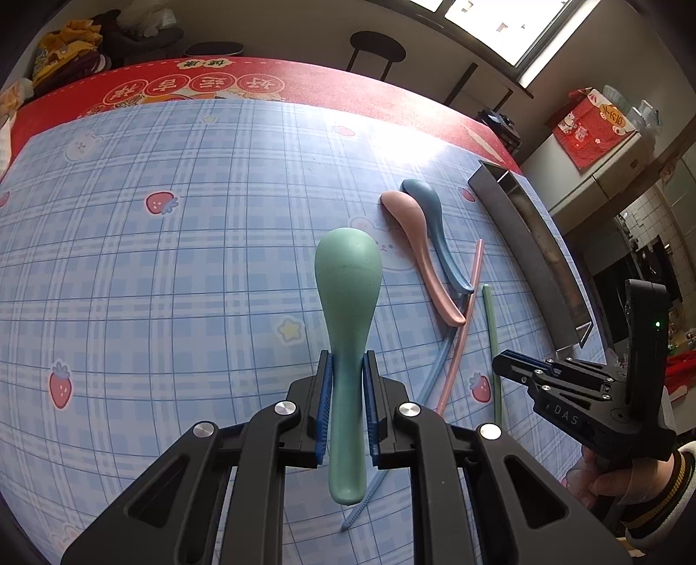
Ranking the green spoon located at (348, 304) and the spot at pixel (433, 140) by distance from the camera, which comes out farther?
Of the green spoon located at (348, 304) and the spot at pixel (433, 140), the one sitting further away is the spot at pixel (433, 140).
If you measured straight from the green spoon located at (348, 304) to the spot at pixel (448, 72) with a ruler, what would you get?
Measured in 3D, the distance from the green spoon located at (348, 304) to the spot at pixel (448, 72) is 1.478m.
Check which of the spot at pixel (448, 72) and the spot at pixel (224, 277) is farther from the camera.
Checking the spot at pixel (448, 72) against the spot at pixel (224, 277), the farther from the camera turns out to be the spot at pixel (448, 72).
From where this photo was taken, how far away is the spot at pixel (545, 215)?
The z-distance from the camera to the spot at pixel (545, 215) is 0.430m.
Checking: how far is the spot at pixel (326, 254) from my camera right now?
The spot at pixel (326, 254) has a depth from the camera of 0.126m.
